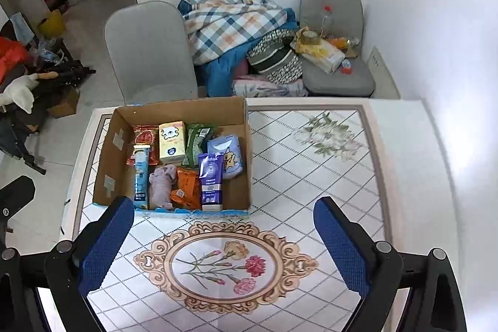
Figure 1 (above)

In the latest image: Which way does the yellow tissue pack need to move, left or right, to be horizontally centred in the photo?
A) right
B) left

A

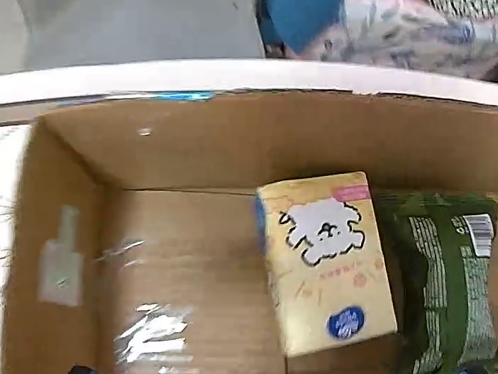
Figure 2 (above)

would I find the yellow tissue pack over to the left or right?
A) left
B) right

B

